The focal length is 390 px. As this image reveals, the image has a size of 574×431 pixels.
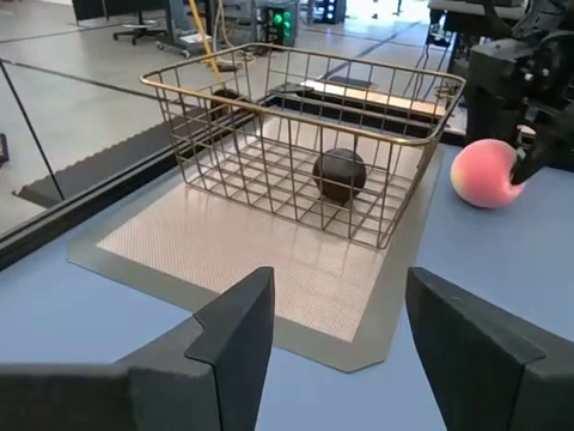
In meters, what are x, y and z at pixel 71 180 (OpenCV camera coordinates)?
(-1.186, -0.193, 2.173)

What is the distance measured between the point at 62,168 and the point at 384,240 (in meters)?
2.387

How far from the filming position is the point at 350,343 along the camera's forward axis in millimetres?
282

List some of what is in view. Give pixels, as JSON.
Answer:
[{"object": "basket", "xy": [300, 144]}]

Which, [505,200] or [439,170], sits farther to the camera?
[439,170]

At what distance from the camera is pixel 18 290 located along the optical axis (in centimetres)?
31.7

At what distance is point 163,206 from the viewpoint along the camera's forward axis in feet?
1.378

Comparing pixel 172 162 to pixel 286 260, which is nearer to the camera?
pixel 286 260

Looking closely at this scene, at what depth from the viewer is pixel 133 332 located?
0.286 metres

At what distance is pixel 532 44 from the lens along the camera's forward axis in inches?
14.14

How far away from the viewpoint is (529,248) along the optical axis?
37.7 cm

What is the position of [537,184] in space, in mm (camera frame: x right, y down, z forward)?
(324, -39, 483)

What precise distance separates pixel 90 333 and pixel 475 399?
0.932 ft

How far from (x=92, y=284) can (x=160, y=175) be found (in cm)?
18.2

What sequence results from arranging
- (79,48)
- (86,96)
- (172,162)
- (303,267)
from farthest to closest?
(79,48)
(86,96)
(172,162)
(303,267)

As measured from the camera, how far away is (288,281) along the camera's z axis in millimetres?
332

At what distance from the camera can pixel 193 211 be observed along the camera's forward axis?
0.413 metres

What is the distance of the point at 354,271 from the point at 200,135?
0.994ft
